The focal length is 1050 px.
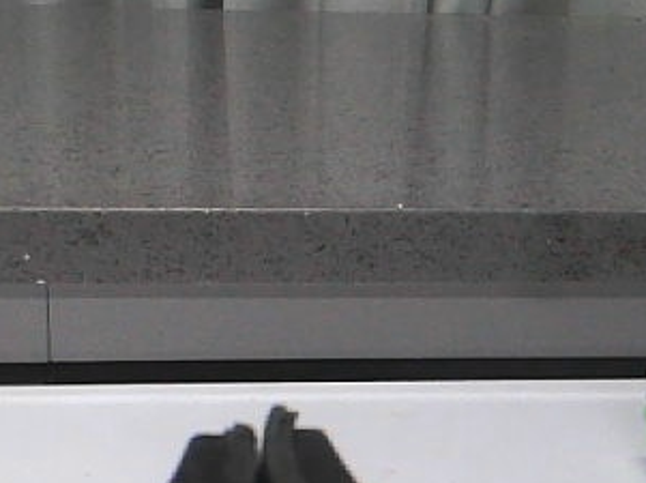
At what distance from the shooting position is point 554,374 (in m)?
0.569

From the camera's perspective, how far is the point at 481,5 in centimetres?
114.7

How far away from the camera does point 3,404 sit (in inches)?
19.86

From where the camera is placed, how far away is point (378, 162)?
0.593 meters

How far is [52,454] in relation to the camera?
1.533 ft

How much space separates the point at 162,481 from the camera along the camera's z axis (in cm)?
45.2

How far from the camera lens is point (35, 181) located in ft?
1.733

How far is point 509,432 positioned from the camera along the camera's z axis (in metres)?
0.511

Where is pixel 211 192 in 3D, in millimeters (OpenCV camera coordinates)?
(-56, -25, 524)

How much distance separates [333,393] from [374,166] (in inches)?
5.14

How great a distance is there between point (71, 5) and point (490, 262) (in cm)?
72.2

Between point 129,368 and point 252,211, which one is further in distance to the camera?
point 129,368

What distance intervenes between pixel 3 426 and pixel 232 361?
0.122 m

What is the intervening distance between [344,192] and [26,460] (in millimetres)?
202

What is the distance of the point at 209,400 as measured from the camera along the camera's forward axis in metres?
0.521

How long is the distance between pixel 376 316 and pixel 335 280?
0.038m

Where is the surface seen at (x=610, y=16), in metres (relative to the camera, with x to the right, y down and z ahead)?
(0.309, -0.243, 1.169)

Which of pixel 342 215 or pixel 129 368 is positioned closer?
pixel 342 215

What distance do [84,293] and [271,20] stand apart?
23.62 inches

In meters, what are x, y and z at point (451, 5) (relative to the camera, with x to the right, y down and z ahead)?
(0.136, -0.251, 1.139)
